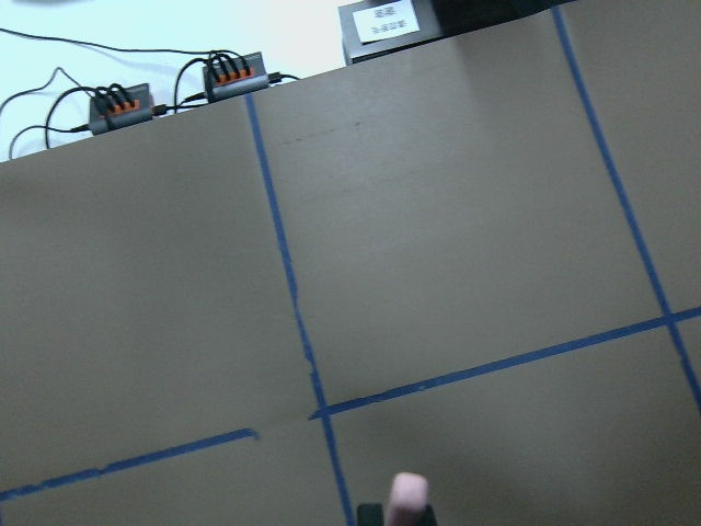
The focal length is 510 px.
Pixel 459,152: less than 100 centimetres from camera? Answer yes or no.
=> Yes.
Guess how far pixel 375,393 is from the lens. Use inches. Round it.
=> 22 inches.
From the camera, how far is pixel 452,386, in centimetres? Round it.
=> 57 centimetres.
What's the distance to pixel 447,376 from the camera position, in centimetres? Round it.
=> 57 centimetres.
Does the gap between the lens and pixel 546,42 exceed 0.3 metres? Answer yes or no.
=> Yes.
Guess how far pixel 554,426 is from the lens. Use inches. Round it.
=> 22 inches.
